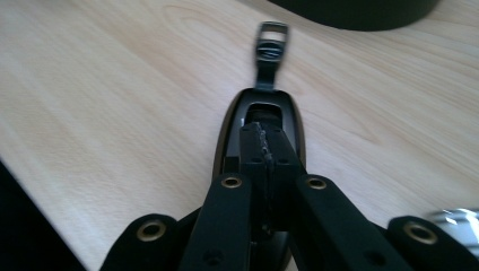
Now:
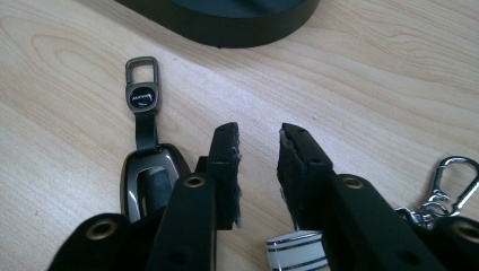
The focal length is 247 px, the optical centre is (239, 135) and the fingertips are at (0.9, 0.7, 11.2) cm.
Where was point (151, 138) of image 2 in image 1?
[270, 84]
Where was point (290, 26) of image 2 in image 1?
[411, 17]
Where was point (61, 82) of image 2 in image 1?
[185, 41]
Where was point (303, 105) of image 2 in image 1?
[437, 86]
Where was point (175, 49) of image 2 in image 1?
[296, 26]
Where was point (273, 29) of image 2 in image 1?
[395, 18]
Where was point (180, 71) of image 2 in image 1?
[301, 44]
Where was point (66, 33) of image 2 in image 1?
[193, 6]
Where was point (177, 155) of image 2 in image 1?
[293, 103]
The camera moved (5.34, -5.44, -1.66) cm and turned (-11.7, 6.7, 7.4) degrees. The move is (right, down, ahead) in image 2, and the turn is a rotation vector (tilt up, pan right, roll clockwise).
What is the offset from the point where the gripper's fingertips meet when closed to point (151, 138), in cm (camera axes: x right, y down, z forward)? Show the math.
Same point in image 1: (270, 84)
Lens distortion: small
Corrected for the turn = (270, 84) rotated by (11.7, -6.7, -7.4) degrees = (231, 27)
Shift in y = 27 - 138 = -111 px
Pixels from centre = 27 - 135 = -108 px
Depth = (focal length * move down - pixels from centre * move ahead) / shift = (247 * (-5.44) - (-108) * (-1.66)) / (-111) = (-1343.68 - 179.28) / (-111) = -1522.96 / (-111) = 13.7 cm
Right of the camera = (x - centre x) * depth / focal length = (151 - 239) * 13.7 / 247 = -4.9 cm
Down from the camera = (y - centre y) * depth / focal length = (138 - 135) * 13.7 / 247 = 0.2 cm
Offset = (right, down, depth) - fingertips = (-4.9, 0.2, 13.7) - (0.9, 0.7, 11.2) = (-5.8, -0.5, 2.5) cm
Between the fingers? no
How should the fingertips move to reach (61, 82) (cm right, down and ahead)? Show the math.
Same point in image 1: (185, 41)
Lens distortion: small
Corrected for the turn = (185, 41) rotated by (11.7, -6.7, -7.4) degrees = (129, -16)
Shift in y = -16 - 82 = -98 px
Pixels from centre = -16 - 135 = -151 px
Depth = (focal length * move down - pixels from centre * move ahead) / shift = (247 * (-5.44) - (-151) * (-1.66)) / (-98) = (-1343.68 - 250.66) / (-98) = -1594.34 / (-98) = 16.3 cm
Right of the camera = (x - centre x) * depth / focal length = (61 - 239) * 16.3 / 247 = -11.7 cm
Down from the camera = (y - centre y) * depth / focal length = (82 - 135) * 16.3 / 247 = -3.5 cm
Offset = (right, down, depth) - fingertips = (-11.7, -3.5, 16.3) - (0.9, 0.7, 11.2) = (-12.6, -4.2, 5.1) cm
Between the fingers? no
